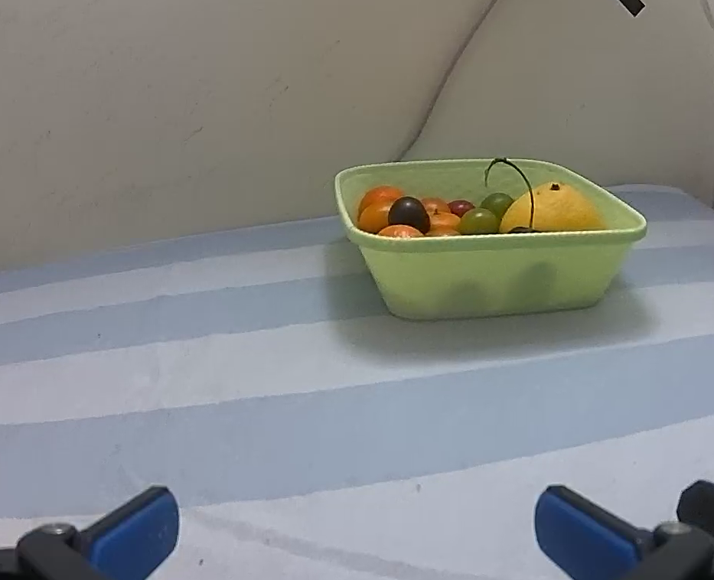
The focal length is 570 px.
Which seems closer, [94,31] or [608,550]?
[608,550]

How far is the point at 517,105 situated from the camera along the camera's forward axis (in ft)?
1.55

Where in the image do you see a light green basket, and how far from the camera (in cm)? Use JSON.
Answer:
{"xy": [493, 282], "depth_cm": 28.8}

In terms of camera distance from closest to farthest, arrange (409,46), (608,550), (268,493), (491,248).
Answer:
(608,550) < (268,493) < (491,248) < (409,46)

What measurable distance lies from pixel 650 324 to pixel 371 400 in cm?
16.9

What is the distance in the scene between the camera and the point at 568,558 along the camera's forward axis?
0.11 m

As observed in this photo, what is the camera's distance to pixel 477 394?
0.25 m

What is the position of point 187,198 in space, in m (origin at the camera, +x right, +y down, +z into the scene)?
(-0.139, -0.078, 0.453)

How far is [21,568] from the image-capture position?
76 millimetres

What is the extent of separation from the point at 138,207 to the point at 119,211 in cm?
1.6

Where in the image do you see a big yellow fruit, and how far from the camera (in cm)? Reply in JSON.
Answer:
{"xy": [554, 207], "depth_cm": 30.5}

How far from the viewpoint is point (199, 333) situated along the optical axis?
308mm

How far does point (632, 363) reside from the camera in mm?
263

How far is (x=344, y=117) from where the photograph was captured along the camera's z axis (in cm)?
45.0

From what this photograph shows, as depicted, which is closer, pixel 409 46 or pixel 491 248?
pixel 491 248

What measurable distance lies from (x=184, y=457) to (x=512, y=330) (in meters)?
0.18

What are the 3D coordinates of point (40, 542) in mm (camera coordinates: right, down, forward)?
(-56, 42, 81)

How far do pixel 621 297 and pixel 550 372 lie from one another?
3.91 inches

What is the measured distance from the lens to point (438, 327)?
30.0 centimetres
